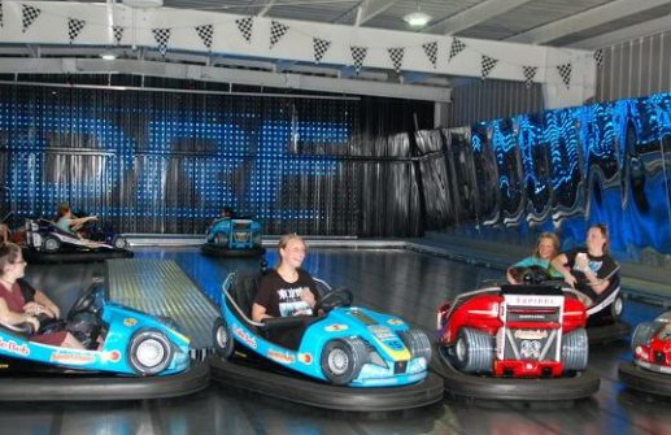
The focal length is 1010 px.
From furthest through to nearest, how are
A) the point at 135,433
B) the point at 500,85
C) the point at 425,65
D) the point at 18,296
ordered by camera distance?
1. the point at 500,85
2. the point at 425,65
3. the point at 18,296
4. the point at 135,433

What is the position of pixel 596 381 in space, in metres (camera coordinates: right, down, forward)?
(1.49, 0.94, 5.76)

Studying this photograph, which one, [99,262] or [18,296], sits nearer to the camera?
[18,296]

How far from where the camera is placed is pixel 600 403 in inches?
226

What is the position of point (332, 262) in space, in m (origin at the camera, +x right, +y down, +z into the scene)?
(-0.04, 0.70, 15.52)

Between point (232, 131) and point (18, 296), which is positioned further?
point (232, 131)

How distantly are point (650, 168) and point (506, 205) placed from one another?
4.53m

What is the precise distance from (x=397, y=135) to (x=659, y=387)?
15.6 m

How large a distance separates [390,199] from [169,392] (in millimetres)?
15761

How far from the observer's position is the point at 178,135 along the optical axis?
19.6 metres

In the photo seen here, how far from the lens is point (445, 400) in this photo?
5736 mm

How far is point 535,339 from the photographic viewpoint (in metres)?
5.79

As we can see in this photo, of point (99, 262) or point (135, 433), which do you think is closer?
point (135, 433)

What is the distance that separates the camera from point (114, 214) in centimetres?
1929

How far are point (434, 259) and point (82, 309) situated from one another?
37.6 feet

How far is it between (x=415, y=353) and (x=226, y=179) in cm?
1465

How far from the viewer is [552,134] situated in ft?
45.3

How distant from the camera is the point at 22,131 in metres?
18.9

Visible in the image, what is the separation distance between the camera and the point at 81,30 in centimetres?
1225

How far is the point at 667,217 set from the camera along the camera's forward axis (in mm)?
11310

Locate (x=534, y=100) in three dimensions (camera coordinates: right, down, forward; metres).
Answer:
(3.17, -1.86, 16.12)

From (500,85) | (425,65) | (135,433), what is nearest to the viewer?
(135,433)

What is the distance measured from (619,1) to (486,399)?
6806 mm
